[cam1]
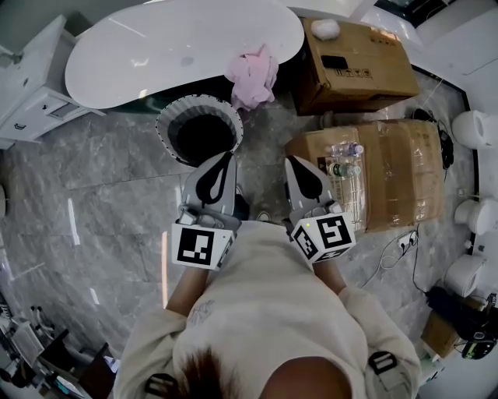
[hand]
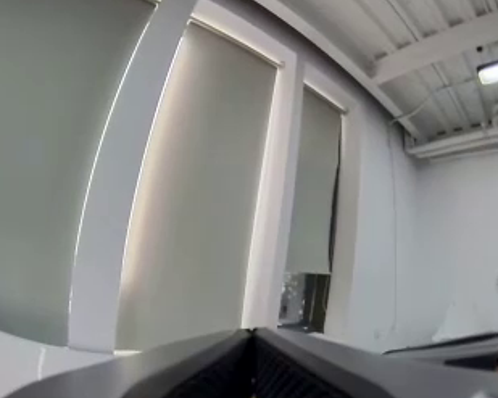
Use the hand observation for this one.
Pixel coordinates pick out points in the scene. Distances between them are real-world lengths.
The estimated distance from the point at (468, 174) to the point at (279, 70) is 2.46 meters.
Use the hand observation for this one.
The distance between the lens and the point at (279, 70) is 1.79 meters.
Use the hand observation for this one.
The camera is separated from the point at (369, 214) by 1.99 meters.
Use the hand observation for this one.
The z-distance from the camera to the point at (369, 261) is 1.95 meters.
